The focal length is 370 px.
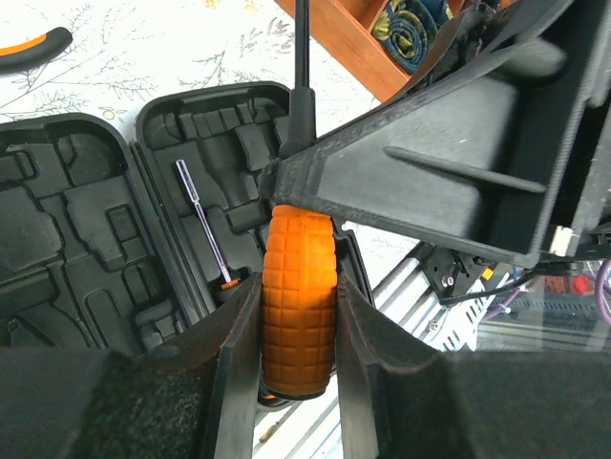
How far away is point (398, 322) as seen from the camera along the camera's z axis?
1.317 feet

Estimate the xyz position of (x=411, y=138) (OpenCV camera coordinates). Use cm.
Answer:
(3.1, -2.9, 11.1)

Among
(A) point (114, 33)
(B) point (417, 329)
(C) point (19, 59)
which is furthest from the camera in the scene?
(B) point (417, 329)

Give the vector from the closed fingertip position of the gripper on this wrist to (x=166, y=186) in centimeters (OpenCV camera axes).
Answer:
(-10.0, -5.3, 12.1)

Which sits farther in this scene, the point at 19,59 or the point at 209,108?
the point at 209,108

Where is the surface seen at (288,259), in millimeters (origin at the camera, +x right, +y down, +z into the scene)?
(-6, 8, 118)

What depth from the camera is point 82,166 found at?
10.32 inches

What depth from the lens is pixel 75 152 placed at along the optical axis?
261mm

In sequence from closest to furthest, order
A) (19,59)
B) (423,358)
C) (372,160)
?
1. (423,358)
2. (372,160)
3. (19,59)

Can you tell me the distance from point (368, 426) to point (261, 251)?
25.0cm

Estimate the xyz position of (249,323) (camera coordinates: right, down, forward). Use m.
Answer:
(-0.015, 0.022, 0.093)

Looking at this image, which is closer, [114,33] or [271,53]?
[114,33]

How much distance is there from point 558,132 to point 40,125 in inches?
10.68

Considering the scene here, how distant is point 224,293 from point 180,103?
0.486 ft

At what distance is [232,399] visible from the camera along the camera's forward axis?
69 millimetres

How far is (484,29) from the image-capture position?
0.511 feet

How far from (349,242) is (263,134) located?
0.123 m

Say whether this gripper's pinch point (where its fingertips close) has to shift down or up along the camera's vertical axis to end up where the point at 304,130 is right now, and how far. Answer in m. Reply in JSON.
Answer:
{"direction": "up", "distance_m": 0.054}

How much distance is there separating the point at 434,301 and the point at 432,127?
1.169ft

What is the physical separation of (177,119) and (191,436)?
28.5cm

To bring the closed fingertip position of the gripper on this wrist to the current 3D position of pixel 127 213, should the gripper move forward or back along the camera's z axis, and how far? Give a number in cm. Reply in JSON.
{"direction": "forward", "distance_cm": 10.9}

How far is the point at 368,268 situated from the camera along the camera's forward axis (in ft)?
1.274

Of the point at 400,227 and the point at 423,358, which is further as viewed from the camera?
the point at 400,227

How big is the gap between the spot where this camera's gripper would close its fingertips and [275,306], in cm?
3.3

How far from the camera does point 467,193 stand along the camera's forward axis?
0.390ft

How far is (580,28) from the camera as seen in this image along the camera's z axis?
0.108 m

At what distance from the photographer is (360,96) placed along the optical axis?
407mm
